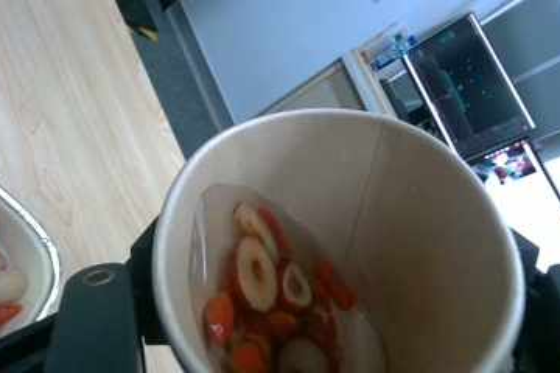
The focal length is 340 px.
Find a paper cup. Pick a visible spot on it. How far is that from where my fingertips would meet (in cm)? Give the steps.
Where the fingertips would meet: at (314, 206), depth: about 11.2 cm
Paper cup: at (417, 193), depth: about 9.5 cm
Forward = object depth - fingertip depth = 9.5 - 11.2 = -1.7 cm
Right of the fingertips: about 2.7 cm
Down from the fingertips: about -0.5 cm
Total distance = sqrt(forward^2 + right^2 + down^2) = sqrt((-1.7)^2 + 2.7^2 + (-0.5)^2) = 3.2 cm
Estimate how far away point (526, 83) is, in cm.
176.7
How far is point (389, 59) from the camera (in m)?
1.464
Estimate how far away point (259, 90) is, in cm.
158.2
